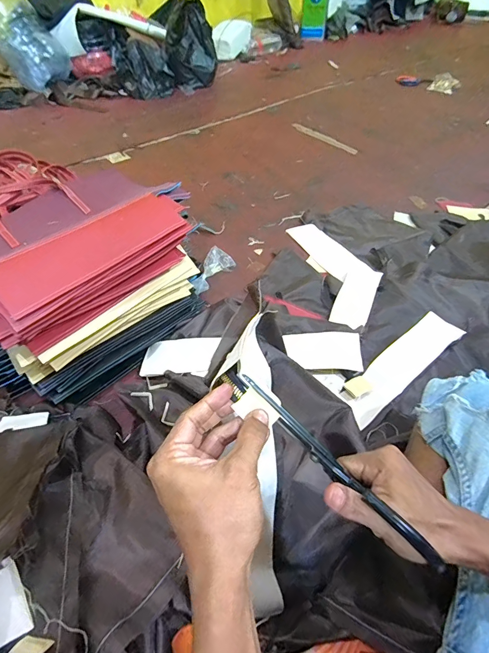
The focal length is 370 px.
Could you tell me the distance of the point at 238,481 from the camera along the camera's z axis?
0.242 m

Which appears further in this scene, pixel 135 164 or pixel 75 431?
pixel 135 164

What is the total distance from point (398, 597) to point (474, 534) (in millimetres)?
160

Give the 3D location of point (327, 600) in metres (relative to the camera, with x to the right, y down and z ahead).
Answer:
(0.098, 0.324, 0.435)

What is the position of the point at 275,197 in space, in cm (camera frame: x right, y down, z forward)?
(9.9, -41.1, 117.4)

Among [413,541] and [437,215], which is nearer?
[413,541]

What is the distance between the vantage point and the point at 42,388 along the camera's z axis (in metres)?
0.600

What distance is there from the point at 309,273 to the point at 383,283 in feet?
0.583

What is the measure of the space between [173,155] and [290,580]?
54.03 inches

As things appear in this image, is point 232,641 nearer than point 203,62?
Yes

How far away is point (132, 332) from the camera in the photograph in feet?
2.236

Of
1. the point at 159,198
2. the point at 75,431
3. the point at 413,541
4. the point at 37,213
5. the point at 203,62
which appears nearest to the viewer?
the point at 413,541

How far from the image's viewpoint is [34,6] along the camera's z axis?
1820mm

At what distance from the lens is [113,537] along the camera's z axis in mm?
458

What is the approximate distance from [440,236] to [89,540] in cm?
107.3

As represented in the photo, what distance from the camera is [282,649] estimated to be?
1.452ft

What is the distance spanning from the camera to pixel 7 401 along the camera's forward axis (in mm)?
643

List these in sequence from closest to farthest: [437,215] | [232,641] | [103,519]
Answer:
[232,641]
[103,519]
[437,215]

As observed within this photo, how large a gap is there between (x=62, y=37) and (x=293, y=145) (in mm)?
1430

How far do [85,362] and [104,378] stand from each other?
0.052 meters

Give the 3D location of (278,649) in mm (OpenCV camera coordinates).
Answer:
(41, 387, 442)

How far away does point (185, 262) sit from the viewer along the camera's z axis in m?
0.679

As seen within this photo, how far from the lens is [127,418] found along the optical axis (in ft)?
2.119
